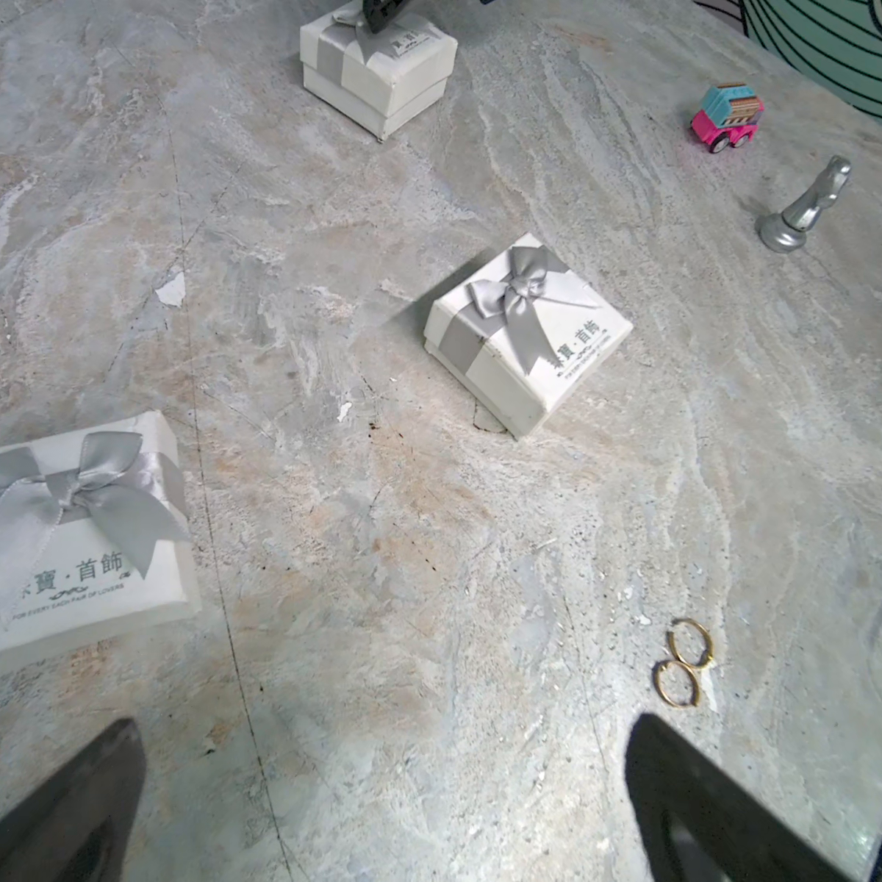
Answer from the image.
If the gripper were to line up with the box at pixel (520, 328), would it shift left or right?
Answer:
Right, I think.
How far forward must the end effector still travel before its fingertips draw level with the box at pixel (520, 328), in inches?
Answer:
About 7 inches along the axis.
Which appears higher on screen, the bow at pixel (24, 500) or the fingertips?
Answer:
The bow at pixel (24, 500) is higher in the picture.
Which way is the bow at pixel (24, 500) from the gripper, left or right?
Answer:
Left for the bow at pixel (24, 500).
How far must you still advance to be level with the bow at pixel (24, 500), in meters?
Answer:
0.09 meters.
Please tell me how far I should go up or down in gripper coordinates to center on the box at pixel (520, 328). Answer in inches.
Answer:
You'd move 1 inch up.
